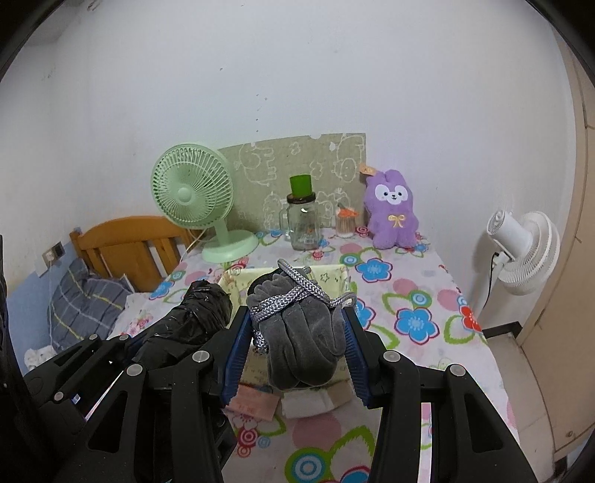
[request] Does the spot at (280, 360) appear closer to the camera than the spot at (370, 91) in this picture? Yes or no?
[reply] yes
[request] which one is more distant the spot at (123, 132) or the spot at (454, 343)
[reply] the spot at (123, 132)
[request] What's the as-the-crow-flies distance from the spot at (123, 132) to the spot at (370, 91)? I need it in meters.
[reply] 0.856 meters
[request] Which is closer to the camera if you compare the spot at (224, 243) and the spot at (286, 436)?
[reply] the spot at (286, 436)
[request] Tell me the distance from the viewpoint to the spot at (377, 273). I need it in meters.
[reply] 0.469 meters
[request] If I drew a straight line from the spot at (377, 273) to the spot at (280, 360), how long would it be? I need it in meters.
[reply] 0.419 meters
[request] What is the distance between the spot at (454, 343) and the spot at (286, 436), measured point to point? I need it in meters.
[reply] 0.281 meters
